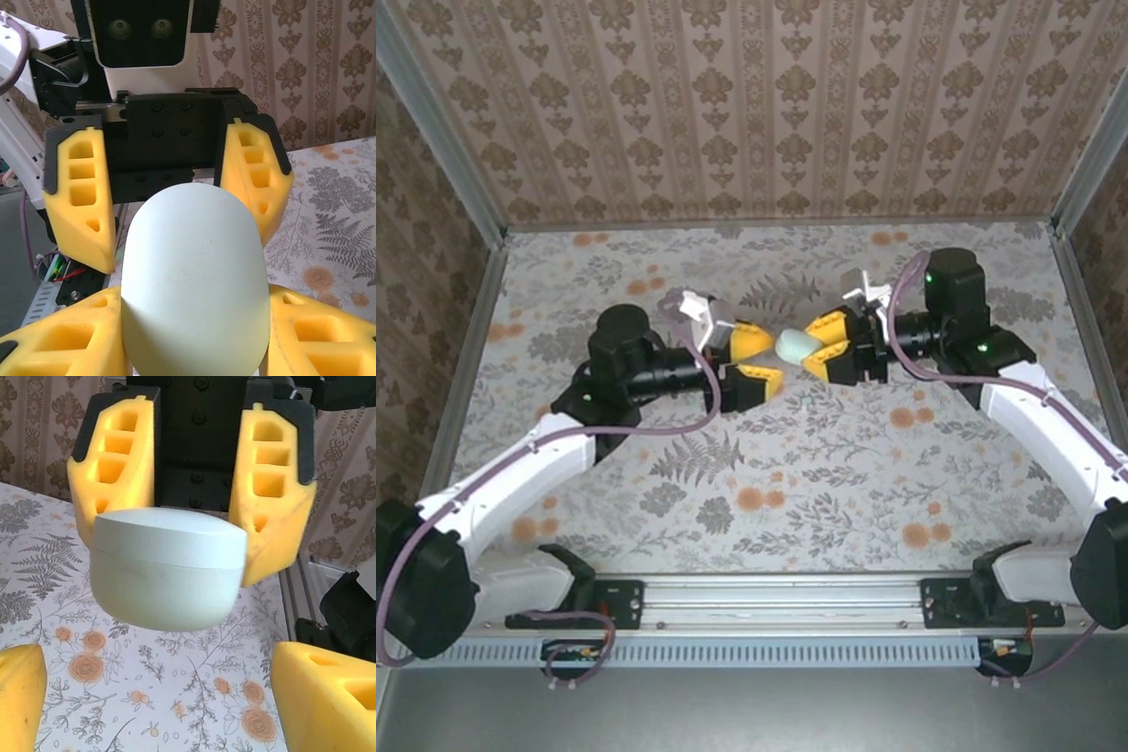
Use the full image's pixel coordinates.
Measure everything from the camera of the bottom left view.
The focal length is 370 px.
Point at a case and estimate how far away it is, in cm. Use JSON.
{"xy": [166, 572], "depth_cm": 7.9}
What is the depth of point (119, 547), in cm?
8.2
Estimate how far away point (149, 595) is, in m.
0.08
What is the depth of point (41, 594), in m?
0.50
